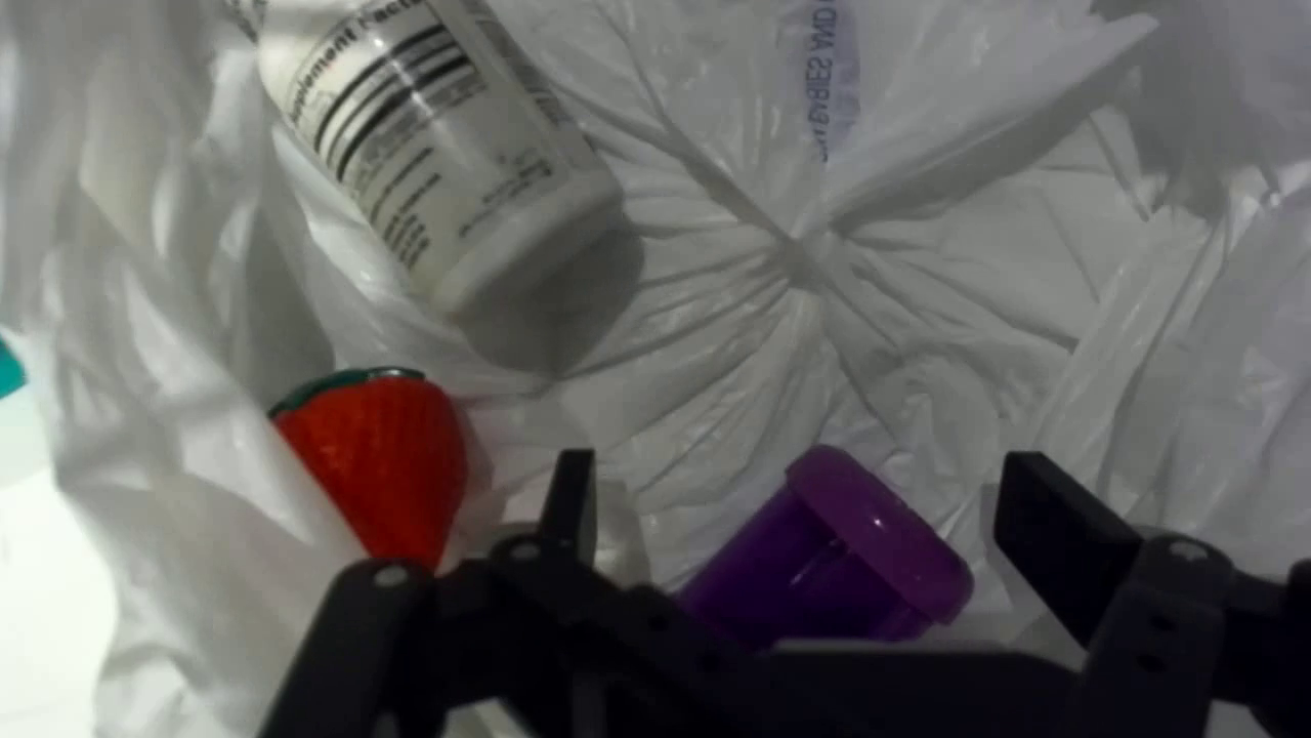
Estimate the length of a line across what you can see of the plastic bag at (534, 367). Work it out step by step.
Physical size ≈ 19.5 cm
Edges: (28, 367), (1064, 367)
Size in the image = 1064 - 28 = 1036 px
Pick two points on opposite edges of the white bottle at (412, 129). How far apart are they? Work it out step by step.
Physical size ≈ 4.2 cm
Edges: (340, 184), (519, 49)
Size in the image = sqrt((519 - 340)^2 + (184 - 49)^2) = 224 px
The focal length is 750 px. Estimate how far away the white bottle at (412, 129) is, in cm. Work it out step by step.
Depth = focal length * physical size / size in the image = 750 * 4.2 / 224 = 14.1 cm
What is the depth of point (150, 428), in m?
0.114
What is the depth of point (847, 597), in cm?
14.6
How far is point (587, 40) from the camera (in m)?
0.170
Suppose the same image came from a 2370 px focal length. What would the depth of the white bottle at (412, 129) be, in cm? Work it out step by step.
Depth = focal length * physical size / size in the image = 2370 * 4.2 / 224 = 44.4 cm
